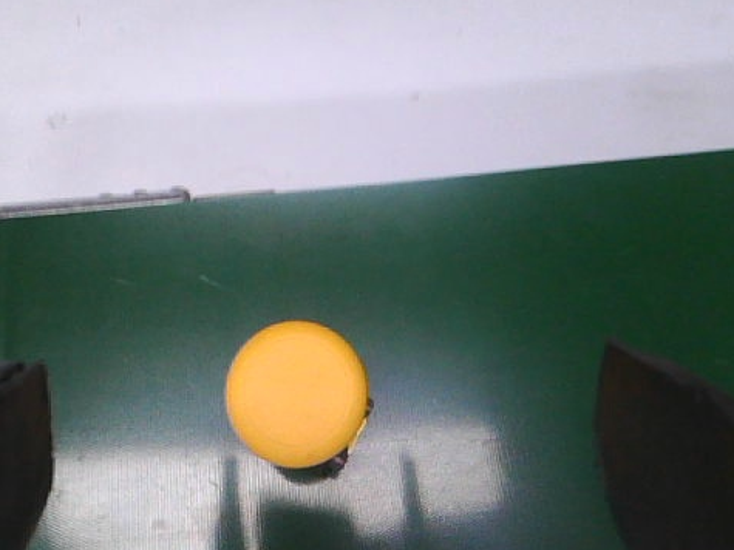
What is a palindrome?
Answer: A palindrome is a word or phrase that reads the same forwards and backwards, such as "level".
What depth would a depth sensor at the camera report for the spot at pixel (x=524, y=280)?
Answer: 28.5 cm.
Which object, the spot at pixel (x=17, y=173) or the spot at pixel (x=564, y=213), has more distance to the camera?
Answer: The spot at pixel (x=17, y=173).
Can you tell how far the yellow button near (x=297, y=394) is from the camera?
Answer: 18.7 cm.
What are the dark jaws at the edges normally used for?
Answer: Gripping and holding objects.
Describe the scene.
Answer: A round, yellow-orange object sits on a shiny green surface, with a small dark piece showing at its lower right edge. A plain whitish area fills the top of the view, with a thin metallic strip along the border at the left. Dark gripper jaws show at the left and right edges.
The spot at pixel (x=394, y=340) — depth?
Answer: 27.8 cm.
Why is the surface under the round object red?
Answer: It isn't red; it's green.
